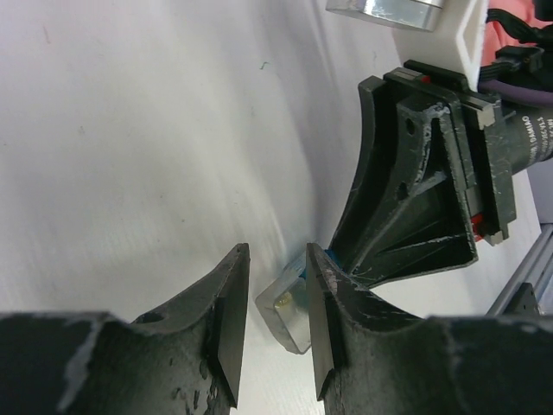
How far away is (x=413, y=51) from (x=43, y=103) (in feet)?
0.57

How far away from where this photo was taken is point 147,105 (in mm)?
173

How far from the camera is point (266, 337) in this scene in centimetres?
20.1

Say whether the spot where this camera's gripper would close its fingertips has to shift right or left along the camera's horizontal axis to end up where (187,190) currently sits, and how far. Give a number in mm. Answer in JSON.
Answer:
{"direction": "left", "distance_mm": 48}

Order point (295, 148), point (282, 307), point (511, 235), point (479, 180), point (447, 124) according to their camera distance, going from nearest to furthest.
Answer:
point (447, 124) < point (479, 180) < point (282, 307) < point (295, 148) < point (511, 235)

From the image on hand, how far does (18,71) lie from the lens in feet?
0.46

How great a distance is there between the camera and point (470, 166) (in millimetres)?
153

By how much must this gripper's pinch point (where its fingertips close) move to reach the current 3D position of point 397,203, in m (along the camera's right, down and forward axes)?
(0.060, -0.021, 0.017)

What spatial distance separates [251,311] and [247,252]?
7.2 cm

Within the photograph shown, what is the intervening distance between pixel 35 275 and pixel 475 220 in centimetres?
20.8

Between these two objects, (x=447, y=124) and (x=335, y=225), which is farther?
(x=335, y=225)

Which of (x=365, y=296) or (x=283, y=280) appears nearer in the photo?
(x=365, y=296)

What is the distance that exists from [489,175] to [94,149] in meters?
0.18

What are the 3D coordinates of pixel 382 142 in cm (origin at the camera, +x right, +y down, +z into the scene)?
(5.6, -3.6, 18.8)

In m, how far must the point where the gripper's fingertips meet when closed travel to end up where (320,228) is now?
0.10

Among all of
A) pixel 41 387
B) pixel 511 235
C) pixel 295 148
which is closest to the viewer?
pixel 41 387

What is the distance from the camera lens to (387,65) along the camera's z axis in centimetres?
32.4

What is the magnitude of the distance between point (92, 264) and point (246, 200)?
0.292ft

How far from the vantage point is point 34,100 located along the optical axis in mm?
143

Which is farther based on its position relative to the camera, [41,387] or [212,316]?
[212,316]

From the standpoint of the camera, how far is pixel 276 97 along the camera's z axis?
0.23 meters

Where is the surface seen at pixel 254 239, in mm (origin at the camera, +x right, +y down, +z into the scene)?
(-17, 19, 204)

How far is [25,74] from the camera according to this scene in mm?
142

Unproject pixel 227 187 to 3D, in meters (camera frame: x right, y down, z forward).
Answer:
(-0.032, -0.011, 0.197)

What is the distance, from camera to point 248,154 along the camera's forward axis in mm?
209

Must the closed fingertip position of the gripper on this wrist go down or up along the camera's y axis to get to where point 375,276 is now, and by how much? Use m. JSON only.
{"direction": "down", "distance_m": 0.022}

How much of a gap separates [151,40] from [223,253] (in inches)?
4.79
